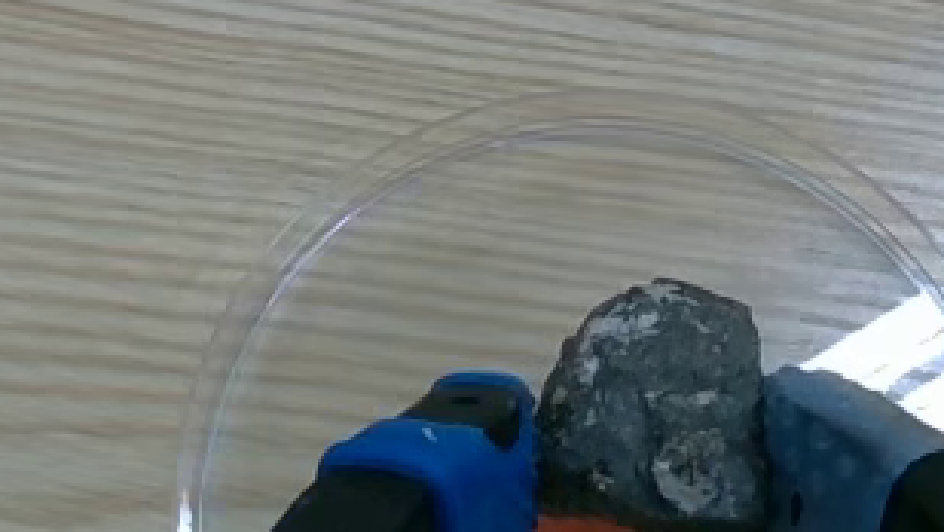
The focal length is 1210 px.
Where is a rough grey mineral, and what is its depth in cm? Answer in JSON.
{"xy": [652, 426], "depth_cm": 13.3}
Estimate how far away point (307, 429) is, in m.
0.142
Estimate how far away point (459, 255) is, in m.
0.146
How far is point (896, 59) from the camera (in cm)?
15.0
